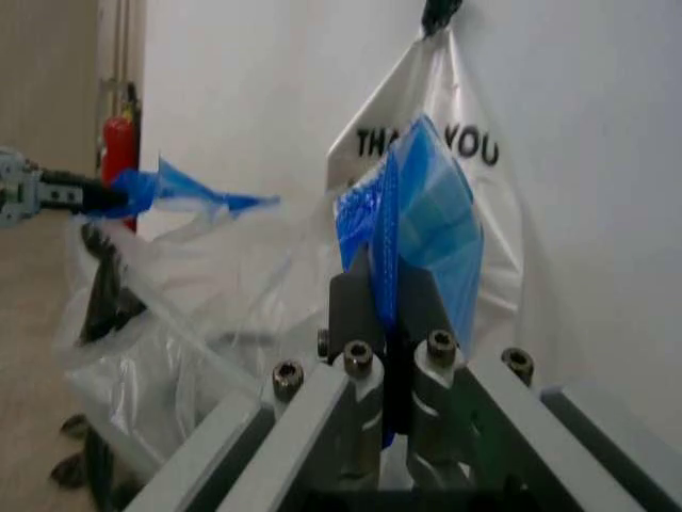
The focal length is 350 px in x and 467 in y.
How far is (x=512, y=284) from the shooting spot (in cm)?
41.4

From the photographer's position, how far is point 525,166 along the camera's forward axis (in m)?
0.449

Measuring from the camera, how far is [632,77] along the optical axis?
39.0 centimetres

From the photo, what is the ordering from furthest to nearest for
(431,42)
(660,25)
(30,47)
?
(30,47) > (431,42) > (660,25)

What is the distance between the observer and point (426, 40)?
49.1cm

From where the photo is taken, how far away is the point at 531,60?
1.446 ft

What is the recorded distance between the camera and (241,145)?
2.355 feet

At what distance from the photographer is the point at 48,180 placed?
269mm

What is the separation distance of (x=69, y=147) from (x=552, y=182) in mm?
2218

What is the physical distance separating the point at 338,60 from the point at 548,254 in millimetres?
397

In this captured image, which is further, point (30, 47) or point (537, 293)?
point (30, 47)

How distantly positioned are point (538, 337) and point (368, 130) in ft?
1.052

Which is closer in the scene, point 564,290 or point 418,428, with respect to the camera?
point 418,428

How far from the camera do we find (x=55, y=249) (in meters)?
1.348

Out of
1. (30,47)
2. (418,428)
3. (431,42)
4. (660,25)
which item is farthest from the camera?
(30,47)

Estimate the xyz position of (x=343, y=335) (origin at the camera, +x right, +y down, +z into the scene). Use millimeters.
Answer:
(1, 17, 102)

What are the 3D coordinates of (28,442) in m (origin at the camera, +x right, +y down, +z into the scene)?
(-0.502, 0.220, 0.552)

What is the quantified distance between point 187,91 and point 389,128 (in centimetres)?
53.0

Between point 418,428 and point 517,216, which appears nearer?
point 418,428

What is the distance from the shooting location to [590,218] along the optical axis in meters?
0.415

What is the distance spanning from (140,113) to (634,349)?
3.688ft

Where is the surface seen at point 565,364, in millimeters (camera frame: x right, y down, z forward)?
(287, 99, 435)

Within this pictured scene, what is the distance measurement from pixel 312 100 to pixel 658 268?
1.703ft
